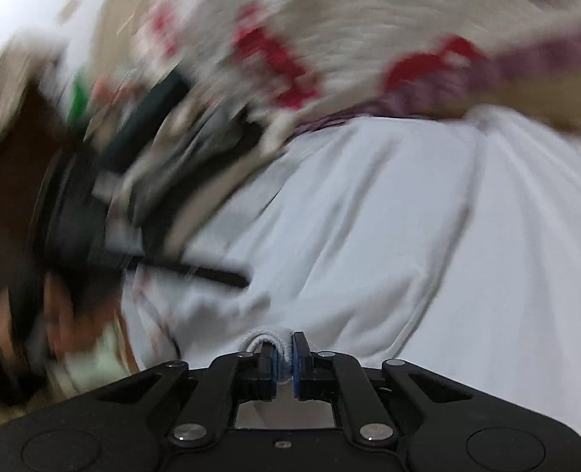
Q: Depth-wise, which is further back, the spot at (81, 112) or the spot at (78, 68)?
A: The spot at (78, 68)
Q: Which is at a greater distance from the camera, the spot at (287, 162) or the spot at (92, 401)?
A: The spot at (287, 162)
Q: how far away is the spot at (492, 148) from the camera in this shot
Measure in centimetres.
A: 30.6 cm
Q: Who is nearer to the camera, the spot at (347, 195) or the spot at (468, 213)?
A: The spot at (468, 213)
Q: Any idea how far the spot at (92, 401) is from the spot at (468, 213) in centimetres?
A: 30.6 cm
